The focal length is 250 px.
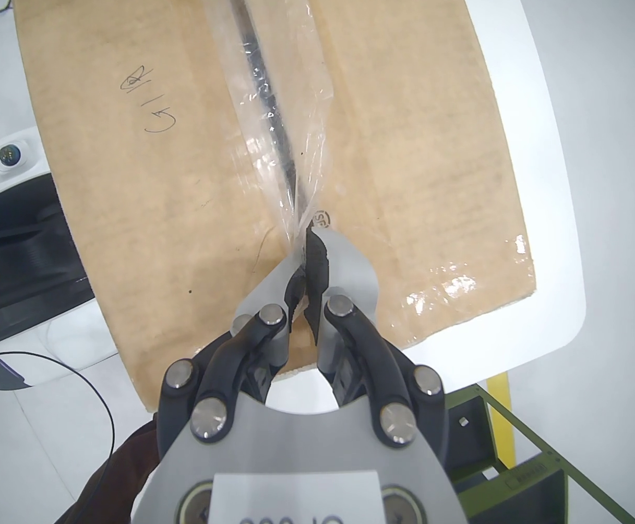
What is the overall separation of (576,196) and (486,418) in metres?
1.005

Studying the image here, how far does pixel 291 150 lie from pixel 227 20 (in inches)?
3.02

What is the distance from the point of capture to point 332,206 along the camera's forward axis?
13.5 centimetres

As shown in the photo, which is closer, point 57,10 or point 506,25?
point 57,10

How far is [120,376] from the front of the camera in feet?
2.915

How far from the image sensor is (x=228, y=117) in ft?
0.407

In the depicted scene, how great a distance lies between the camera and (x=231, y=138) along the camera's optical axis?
126 mm

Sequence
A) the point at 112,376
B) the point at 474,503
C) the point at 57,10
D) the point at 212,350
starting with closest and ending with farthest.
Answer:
the point at 212,350 < the point at 57,10 < the point at 474,503 < the point at 112,376

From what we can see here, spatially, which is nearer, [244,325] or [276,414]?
[276,414]

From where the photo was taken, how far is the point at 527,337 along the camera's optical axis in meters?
0.349

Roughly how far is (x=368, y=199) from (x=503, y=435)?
1593 mm

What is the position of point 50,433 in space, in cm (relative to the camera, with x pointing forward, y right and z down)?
(90.5, -107.4, 70.0)

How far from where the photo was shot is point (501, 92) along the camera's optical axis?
0.968 ft

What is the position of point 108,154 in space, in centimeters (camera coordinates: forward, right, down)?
(12.0, -11.0, -5.6)

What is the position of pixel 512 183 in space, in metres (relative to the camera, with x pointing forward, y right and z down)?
(0.143, 0.115, -0.046)

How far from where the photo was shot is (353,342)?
7.7cm

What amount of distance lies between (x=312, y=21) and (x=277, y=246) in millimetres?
123

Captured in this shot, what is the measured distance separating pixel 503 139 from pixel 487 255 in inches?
2.71

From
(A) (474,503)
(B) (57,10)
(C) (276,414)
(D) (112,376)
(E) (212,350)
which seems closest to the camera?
(C) (276,414)

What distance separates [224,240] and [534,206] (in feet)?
1.288

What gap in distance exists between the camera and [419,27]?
12.6 centimetres

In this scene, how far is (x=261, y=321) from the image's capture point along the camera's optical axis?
0.085m

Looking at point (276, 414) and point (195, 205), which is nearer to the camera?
point (276, 414)
